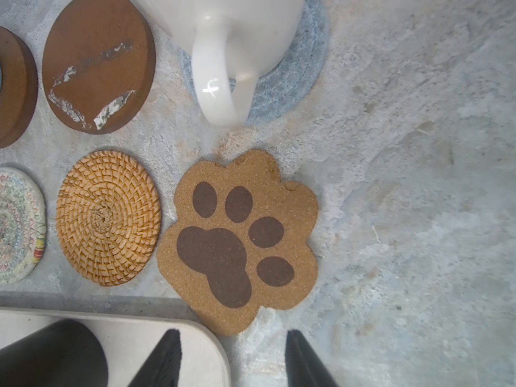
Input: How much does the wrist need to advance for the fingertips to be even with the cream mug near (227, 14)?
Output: 51 millimeters
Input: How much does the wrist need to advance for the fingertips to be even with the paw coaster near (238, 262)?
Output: 81 millimeters
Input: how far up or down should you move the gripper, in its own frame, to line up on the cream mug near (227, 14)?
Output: up 102 millimeters
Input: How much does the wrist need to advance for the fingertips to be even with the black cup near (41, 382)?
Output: 43 millimeters
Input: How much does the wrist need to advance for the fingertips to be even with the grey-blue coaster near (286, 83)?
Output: 124 millimeters
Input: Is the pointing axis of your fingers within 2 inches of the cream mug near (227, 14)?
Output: no
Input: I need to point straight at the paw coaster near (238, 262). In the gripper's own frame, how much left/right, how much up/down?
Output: right 6 millimeters, then down 33 millimeters
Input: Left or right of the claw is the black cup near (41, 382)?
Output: left
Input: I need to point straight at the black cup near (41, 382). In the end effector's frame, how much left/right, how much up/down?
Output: left 129 millimeters, then down 97 millimeters
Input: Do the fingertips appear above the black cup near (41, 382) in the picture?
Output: yes
